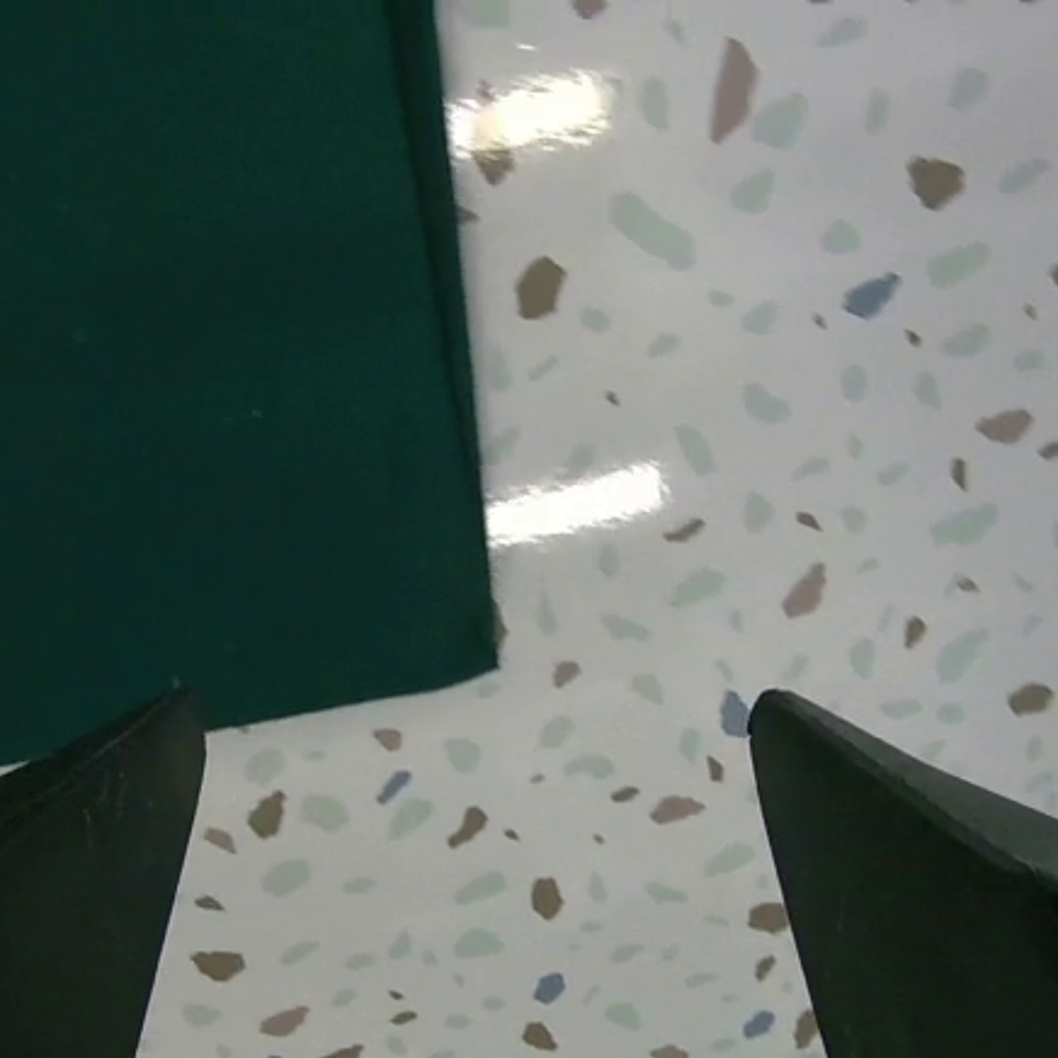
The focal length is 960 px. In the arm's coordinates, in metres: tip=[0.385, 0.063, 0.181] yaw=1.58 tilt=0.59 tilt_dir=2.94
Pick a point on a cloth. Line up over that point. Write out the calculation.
Cloth: at (81, 370)
Going straight down, the gripper lands at: (408, 501)
Gap right in the image ~ -0.096 m
Gap up in the image ~ 0.042 m
Image right, in the arm's axes = (cos(yaw), sin(yaw)) = (cos(1.58), sin(1.58)) = (-0.009, 1.000)
Image up, in the arm's axes = (-sin(yaw), cos(yaw)) = (-1.000, -0.009)
Move = gap right * image right + gap up * image up = -0.096 * (-0.009, 1.000) + 0.042 * (-1.000, -0.009) = (-0.041, -0.096) m
New position = tip + move = (0.385, 0.063) + (-0.041, -0.096) = (0.344, -0.033) m
Distance to move = sqrt((-0.041)**2 + (-0.096)**2) = 0.104 m
Lined up before moving (within 0.02 m)? 0.104 >= 0.02, so no
